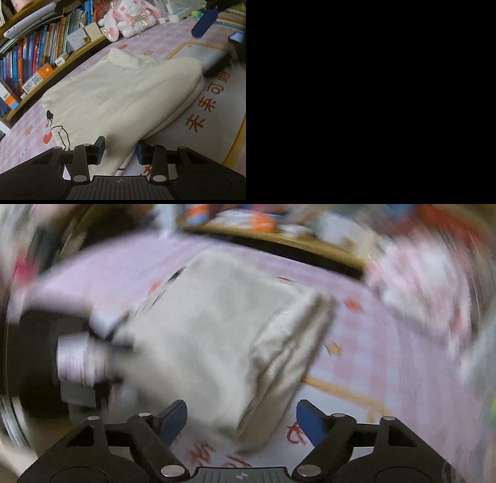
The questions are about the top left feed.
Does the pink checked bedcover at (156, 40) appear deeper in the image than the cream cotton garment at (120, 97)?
yep
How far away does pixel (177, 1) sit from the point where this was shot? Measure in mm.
421 millimeters
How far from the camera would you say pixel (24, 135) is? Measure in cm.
30.6 centimeters
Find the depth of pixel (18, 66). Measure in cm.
41.3 centimeters
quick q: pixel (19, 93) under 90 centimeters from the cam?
yep
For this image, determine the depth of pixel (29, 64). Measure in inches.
17.2 inches
